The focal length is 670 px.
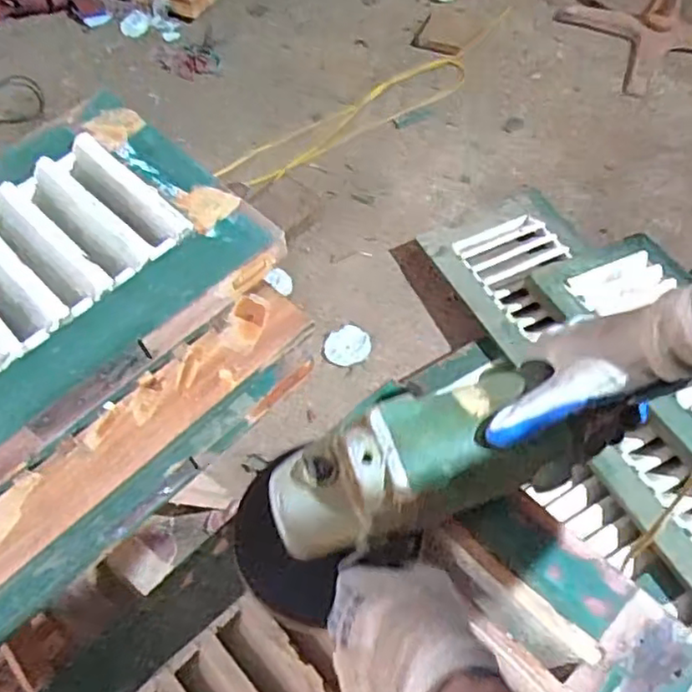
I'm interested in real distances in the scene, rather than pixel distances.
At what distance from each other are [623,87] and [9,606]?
1.765 m

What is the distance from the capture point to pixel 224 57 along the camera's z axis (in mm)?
1920

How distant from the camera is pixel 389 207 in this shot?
1.605 metres

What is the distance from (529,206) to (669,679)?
1.218m

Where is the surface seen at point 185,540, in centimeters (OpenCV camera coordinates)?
(-30.8, 37.4, 128.7)

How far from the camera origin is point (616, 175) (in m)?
1.606

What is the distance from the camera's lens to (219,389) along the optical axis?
58.8 centimetres

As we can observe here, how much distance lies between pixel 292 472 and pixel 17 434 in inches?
8.00

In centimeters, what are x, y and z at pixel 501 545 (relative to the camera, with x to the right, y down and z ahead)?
(12.4, 15.9, 53.5)

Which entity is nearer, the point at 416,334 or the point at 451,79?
the point at 416,334

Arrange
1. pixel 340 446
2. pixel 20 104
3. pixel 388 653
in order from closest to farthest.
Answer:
pixel 388 653, pixel 340 446, pixel 20 104

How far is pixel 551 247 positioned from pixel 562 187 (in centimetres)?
22.9

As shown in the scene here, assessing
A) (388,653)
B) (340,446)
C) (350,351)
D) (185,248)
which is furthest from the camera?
(350,351)

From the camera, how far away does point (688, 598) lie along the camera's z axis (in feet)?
3.532

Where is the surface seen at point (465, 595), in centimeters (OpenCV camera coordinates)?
(9.4, 19.5, 52.4)

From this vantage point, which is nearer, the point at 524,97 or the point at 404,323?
the point at 404,323

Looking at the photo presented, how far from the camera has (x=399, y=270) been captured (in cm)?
150.4

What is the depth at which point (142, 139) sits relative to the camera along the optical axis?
0.639m

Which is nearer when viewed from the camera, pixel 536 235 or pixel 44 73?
pixel 536 235

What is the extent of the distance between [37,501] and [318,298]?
3.341 ft

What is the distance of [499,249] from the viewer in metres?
1.456

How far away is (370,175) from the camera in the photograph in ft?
5.423

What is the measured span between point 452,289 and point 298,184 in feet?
1.551
